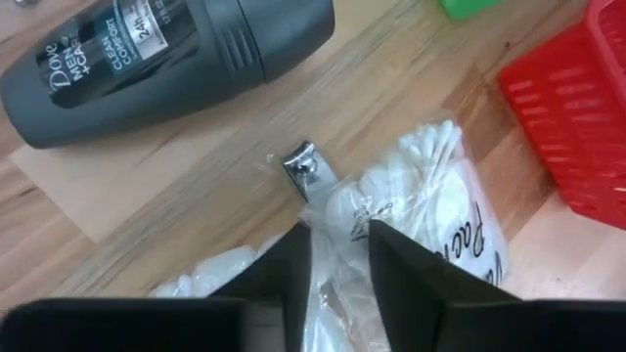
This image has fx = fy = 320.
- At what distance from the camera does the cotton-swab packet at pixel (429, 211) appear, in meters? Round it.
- 0.12 m
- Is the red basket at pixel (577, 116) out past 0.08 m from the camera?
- Yes
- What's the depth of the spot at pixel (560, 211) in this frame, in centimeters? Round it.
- 17 cm
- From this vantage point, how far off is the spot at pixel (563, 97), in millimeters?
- 130 mm
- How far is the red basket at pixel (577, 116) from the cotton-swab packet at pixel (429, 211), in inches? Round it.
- 3 in
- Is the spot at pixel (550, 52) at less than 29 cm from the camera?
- Yes
